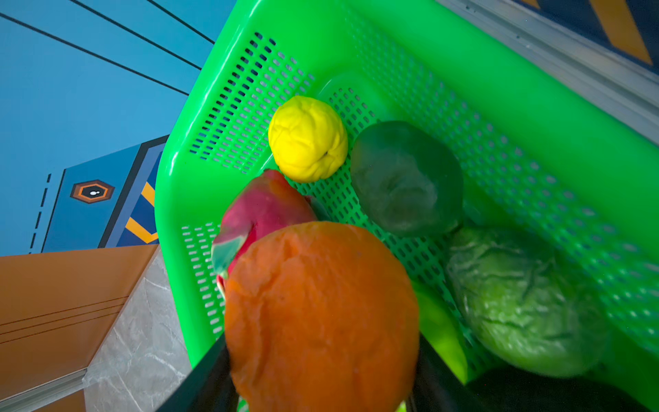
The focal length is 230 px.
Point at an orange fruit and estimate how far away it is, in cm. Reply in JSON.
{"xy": [321, 321], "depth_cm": 6.4}
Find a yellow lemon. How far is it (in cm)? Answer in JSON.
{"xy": [307, 135], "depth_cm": 18.2}
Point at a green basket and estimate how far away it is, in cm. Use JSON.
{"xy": [561, 170], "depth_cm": 8.0}
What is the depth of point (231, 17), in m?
0.184
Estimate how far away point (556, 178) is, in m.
0.086
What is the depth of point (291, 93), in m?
0.239
